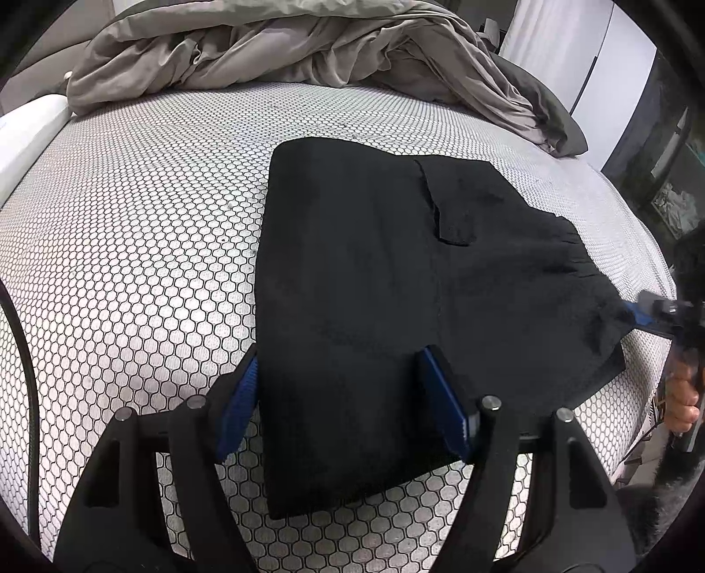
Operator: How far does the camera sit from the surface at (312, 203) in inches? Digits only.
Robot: 6.0
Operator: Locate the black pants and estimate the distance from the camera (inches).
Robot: (375, 287), 5.3 inches
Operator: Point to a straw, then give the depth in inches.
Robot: no straw visible
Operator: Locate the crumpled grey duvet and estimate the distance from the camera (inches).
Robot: (287, 49), 12.2 inches
